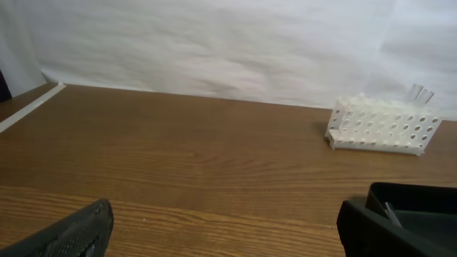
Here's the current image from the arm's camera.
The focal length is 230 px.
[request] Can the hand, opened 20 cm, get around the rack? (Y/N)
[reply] Y
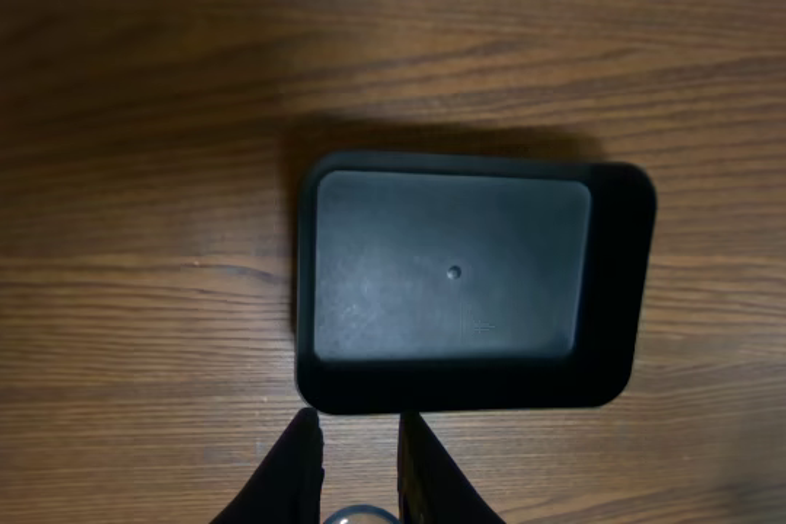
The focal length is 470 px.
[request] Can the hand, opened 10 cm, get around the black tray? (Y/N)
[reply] N
